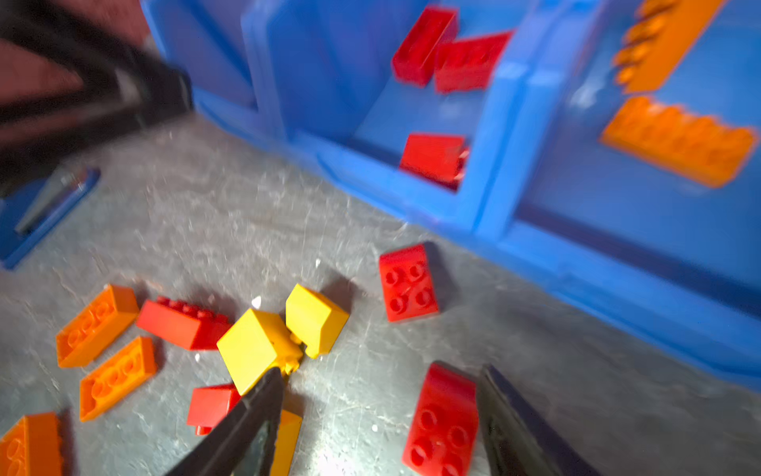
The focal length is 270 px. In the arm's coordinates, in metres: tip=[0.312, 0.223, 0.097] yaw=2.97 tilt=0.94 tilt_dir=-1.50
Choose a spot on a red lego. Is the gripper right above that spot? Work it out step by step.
Red lego: pixel (442, 421)
Spot straight below the gripper: (414, 374)
Gap right in the image: about 0.017 m
Gap up in the image: about -0.019 m
Image right, in the arm's axes = (cos(yaw), sin(yaw)) = (cos(2.97), sin(2.97)) = (-0.985, 0.171)
Image up, in the arm's axes = (-sin(yaw), cos(yaw)) = (-0.171, -0.985)
Move = gap right * image right + gap up * image up = 0.017 * (-0.985, 0.171) + (-0.019) * (-0.171, -0.985) = (-0.013, 0.022) m
New position = tip + move = (0.312, 0.223) + (-0.013, 0.022) = (0.299, 0.245) m
Length of the move = sqrt((-0.013)^2 + 0.022^2) = 0.026 m
Lined up (within 0.02 m)? 0.026 >= 0.02, so no
